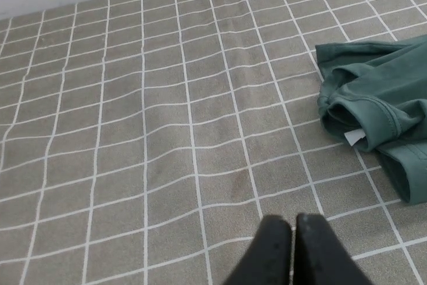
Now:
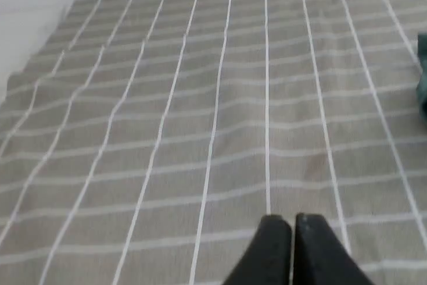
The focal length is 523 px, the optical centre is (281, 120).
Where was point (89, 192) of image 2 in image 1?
[39, 236]
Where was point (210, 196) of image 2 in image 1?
[150, 225]
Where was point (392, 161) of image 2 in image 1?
[302, 172]
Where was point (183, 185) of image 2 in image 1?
[124, 217]
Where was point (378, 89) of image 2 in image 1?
[286, 102]
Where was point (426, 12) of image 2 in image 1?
[323, 17]
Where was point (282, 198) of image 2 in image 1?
[214, 219]
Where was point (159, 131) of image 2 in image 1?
[94, 164]
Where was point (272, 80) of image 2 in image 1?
[193, 99]
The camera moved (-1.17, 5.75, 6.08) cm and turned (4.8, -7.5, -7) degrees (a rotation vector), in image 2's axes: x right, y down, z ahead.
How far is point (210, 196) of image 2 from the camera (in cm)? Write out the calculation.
Match in image 1: (150, 225)
Lens distortion: small
Without the rotation = (150, 225) rotated by (-4.8, 7.5, 7) degrees = (205, 255)
Disparity in y = 255 - 196 = 59 px
Pixels from centre = 255 - 120 = 135 px
Depth = (focal length × move down - pixels from centre × move ahead) / disparity = (523 × 5.75 - 135 × 6.08) / 59 = (3007.25 - 820.8) / 59 = 2186.45 / 59 = 37.1 cm
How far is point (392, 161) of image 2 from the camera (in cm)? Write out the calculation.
Match in image 1: (302, 172)
Lens distortion: small
Without the rotation = (302, 172) rotated by (-4.8, 7.5, 7) degrees = (362, 224)
Disparity in y = 224 - 161 = 63 px
Pixels from centre = 224 - 120 = 104 px
Depth = (focal length × move down - pixels from centre × move ahead) / disparity = (523 × 5.75 - 104 × 6.08) / 63 = (3007.25 - 632.32) / 63 = 2374.93 / 63 = 37.7 cm
